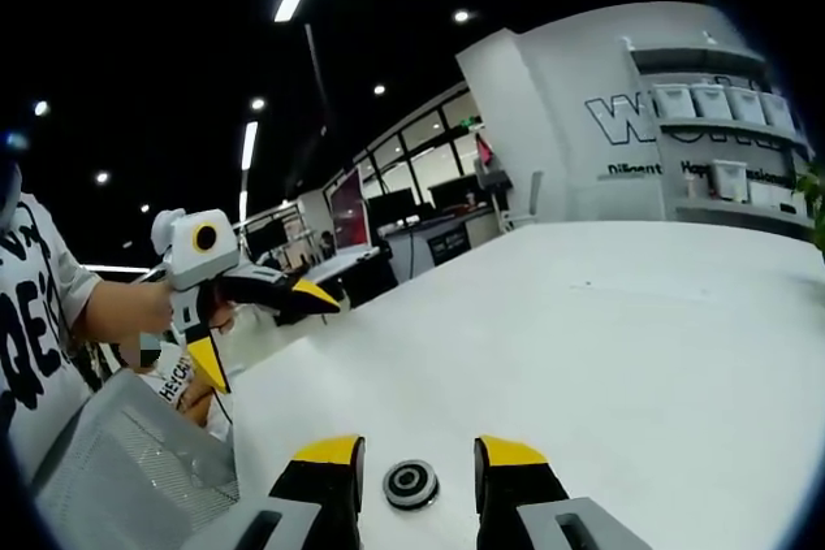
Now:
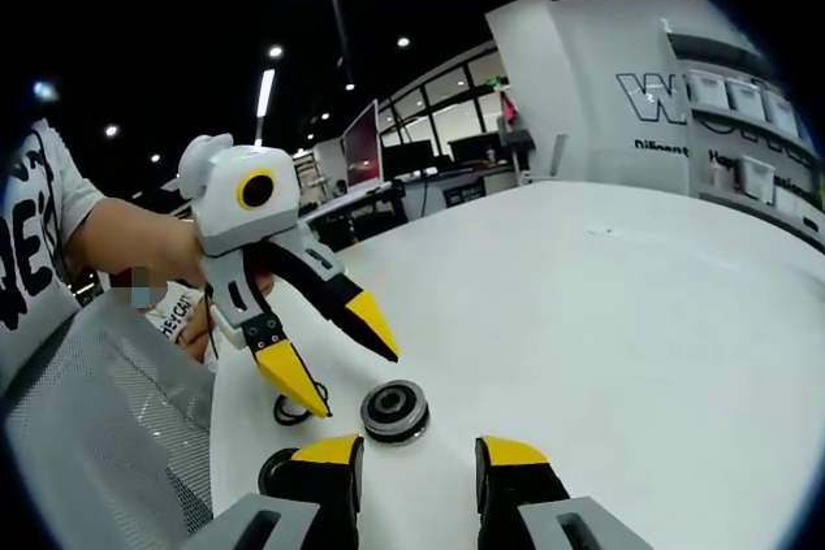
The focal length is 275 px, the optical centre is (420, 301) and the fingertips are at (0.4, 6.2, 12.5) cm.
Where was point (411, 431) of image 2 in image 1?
[424, 501]
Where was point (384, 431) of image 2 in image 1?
[402, 502]
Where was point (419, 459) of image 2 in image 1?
[431, 524]
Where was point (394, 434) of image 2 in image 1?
[410, 505]
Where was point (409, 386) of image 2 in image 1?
[421, 465]
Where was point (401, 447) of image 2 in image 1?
[415, 514]
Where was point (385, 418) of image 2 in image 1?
[403, 492]
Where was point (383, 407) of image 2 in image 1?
[400, 484]
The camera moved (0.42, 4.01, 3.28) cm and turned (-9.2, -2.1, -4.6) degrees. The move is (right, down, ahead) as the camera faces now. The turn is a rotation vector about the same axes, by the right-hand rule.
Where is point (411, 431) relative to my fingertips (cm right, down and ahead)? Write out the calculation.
Match in image 1: (424, 501)
Lens distortion: too large to triangulate
Depth by eye ≈ 15.0 cm
Right of the camera ≈ -0.5 cm
Down from the camera ≈ 7.7 cm
Offset = (right, down, depth) - fingertips = (-0.5, 7.7, 15.0) - (0.4, 6.2, 12.5) = (-0.9, 1.5, 2.5) cm
If I closed now, would that point be between the fingertips? no
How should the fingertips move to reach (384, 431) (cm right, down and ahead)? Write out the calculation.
Match in image 1: (402, 502)
Lens distortion: too large to triangulate
Depth by eye ≈ 14.8 cm
Right of the camera ≈ -2.1 cm
Down from the camera ≈ 7.6 cm
Offset = (right, down, depth) - fingertips = (-2.1, 7.6, 14.8) - (0.4, 6.2, 12.5) = (-2.5, 1.4, 2.3) cm
If I closed now, would that point be between the fingertips? no
